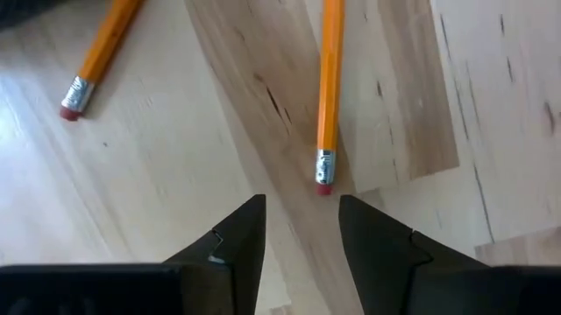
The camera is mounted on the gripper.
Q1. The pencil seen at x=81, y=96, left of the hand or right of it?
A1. I'd say left.

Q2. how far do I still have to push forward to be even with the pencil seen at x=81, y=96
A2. 0.9in or so.

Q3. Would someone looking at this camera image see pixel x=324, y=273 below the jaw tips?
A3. Yes.

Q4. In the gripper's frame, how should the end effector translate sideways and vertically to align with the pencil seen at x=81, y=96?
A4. Move the gripper 3.7in left and 1.6in up.

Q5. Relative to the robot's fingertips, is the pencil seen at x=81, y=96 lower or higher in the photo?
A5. The pencil seen at x=81, y=96 is higher in the photo.

